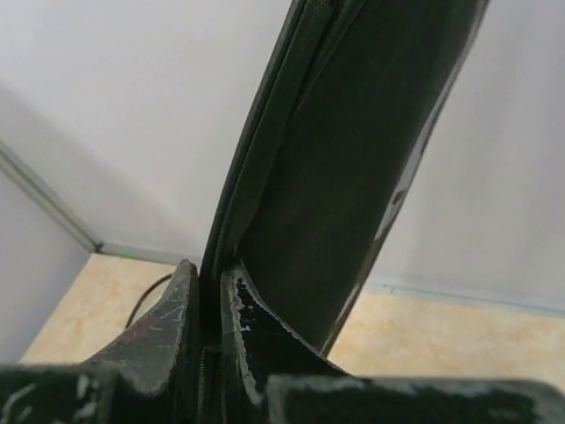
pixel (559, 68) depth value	388 mm
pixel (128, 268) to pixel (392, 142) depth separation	810 mm
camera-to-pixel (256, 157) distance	122 mm
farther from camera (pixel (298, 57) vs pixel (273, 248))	Pixel (273, 248)
